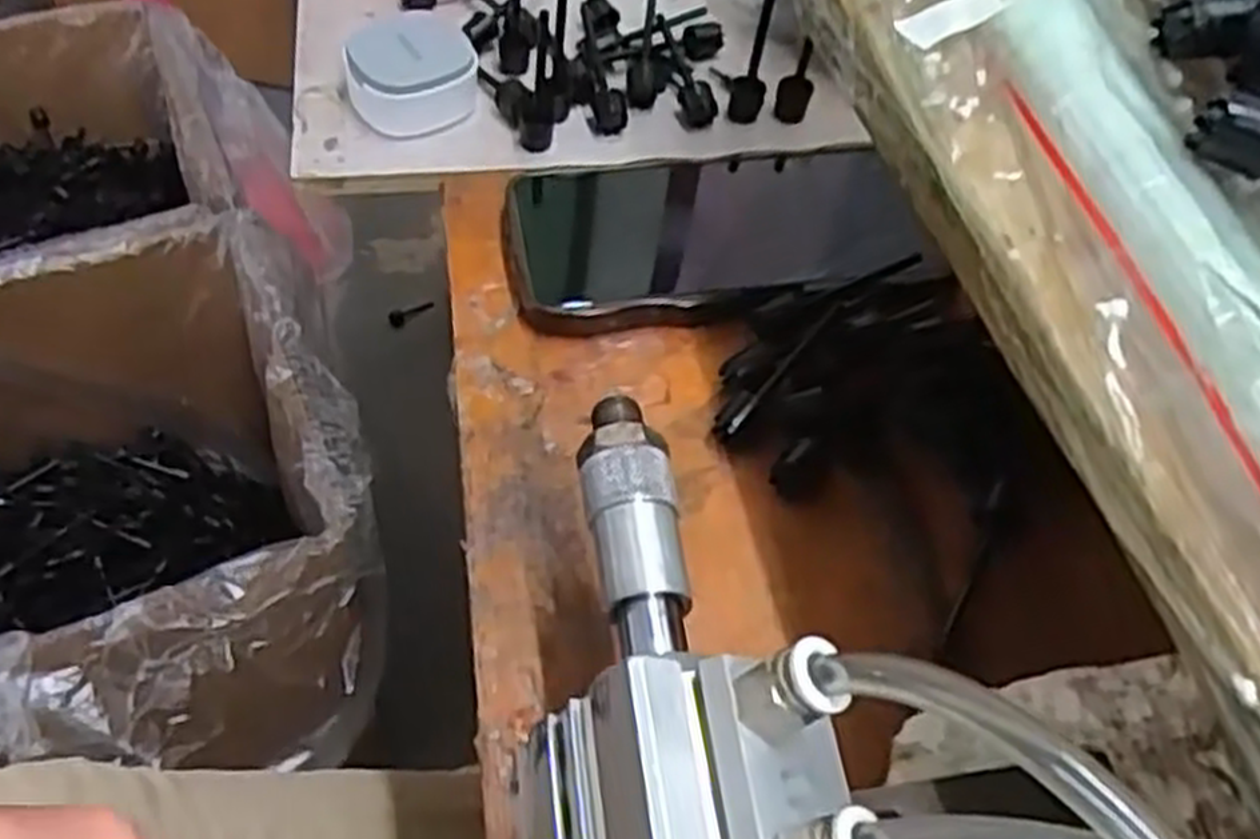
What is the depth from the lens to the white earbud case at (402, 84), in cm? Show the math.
Edges: (343, 72), (477, 72)
Actual size across the view ≈ 5.9 cm
Size in the image = 477 - 343 = 134 px
Focal length ≈ 1080 px
Distance = focal length * actual size / size in the image = 1080 * 5.9 / 134 = 47.6 cm
